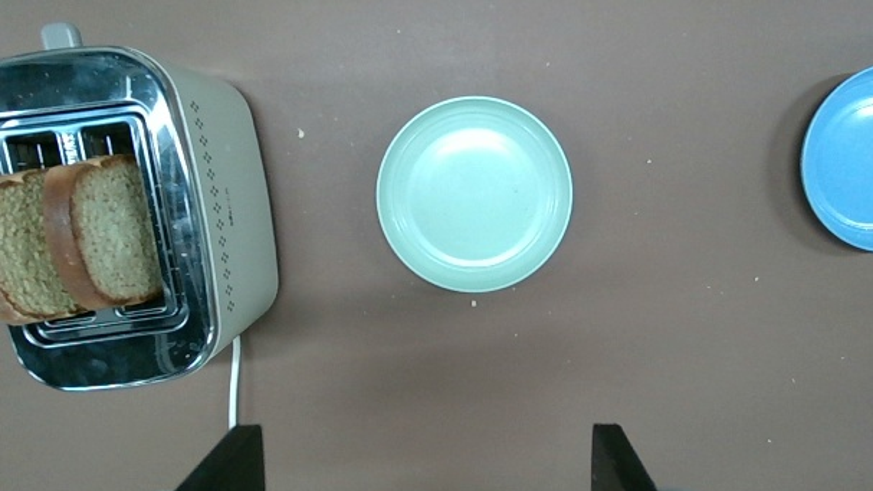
Prompt: With respect to the toaster, where is the mint-green plate at 475,182 in depth from the camera: closer or farther?
Response: farther

Prompt: Which way — right or left — should the gripper move to back off from the slice?
Response: right

Prompt: The mint-green plate at 475,182 is fixed in place; which horizontal direction should the toaster be shifted to reach it?
Response: right

Prompt: To head to the slice, should the toaster move down or up in the image?
Response: down

Prompt: Does moving the mint-green plate at 475,182 to where the slice is mean moving it farther from the camera or closer to the camera?
Response: closer

Prompt: On screen, must the toaster move down or up to reach the mint-green plate at 475,182?
Response: down

